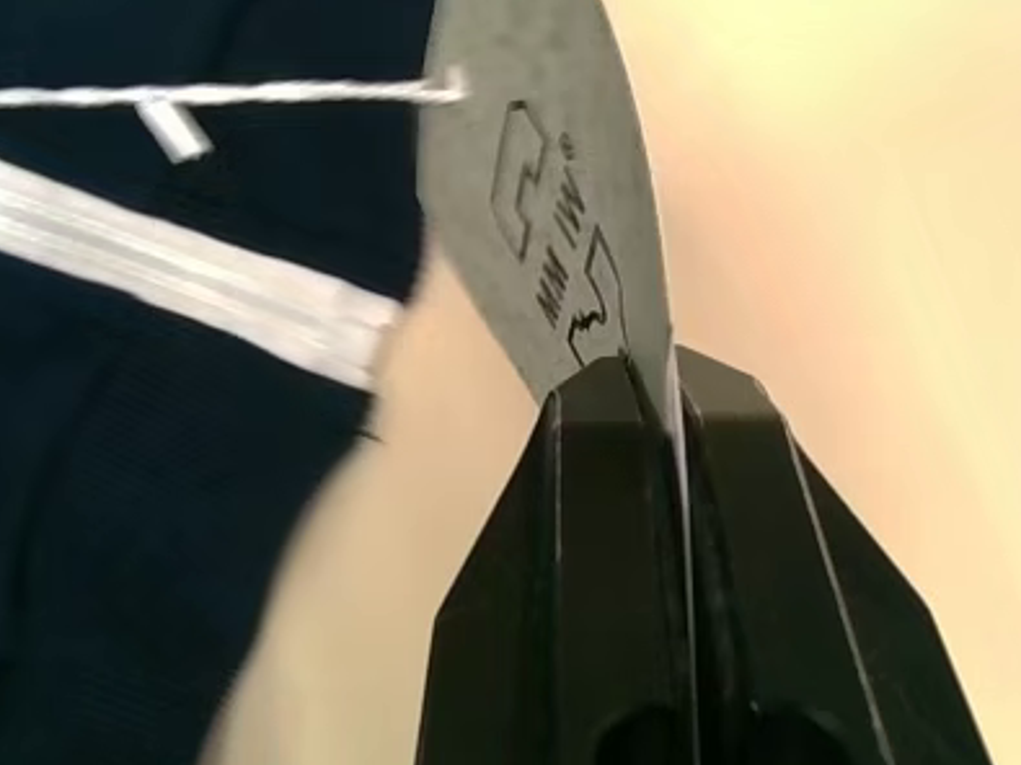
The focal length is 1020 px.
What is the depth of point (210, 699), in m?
0.158
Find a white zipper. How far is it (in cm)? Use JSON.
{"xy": [324, 324], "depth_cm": 16.5}
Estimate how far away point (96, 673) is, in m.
0.157
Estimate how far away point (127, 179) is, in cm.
17.1
